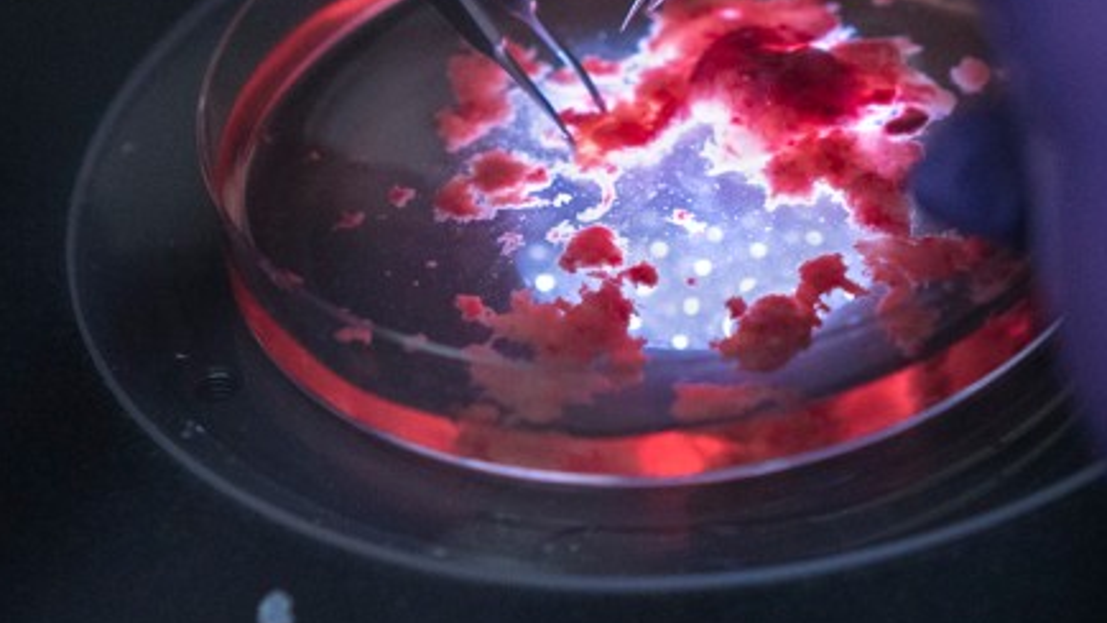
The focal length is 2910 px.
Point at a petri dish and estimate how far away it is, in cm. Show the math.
Pixel: (659, 192)
Edges: (207, 177), (1026, 261)
Size in the image = √((1026 − 207)² + (261 − 177)²) = 823 px
Physical size ≈ 10.2 cm
Distance = focal length × physical size / size in the image = 2910 × 10.2 / 823 = 36.1 cm
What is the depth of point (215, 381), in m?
0.341
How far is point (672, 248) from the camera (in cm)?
34.9
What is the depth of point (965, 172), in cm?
32.3
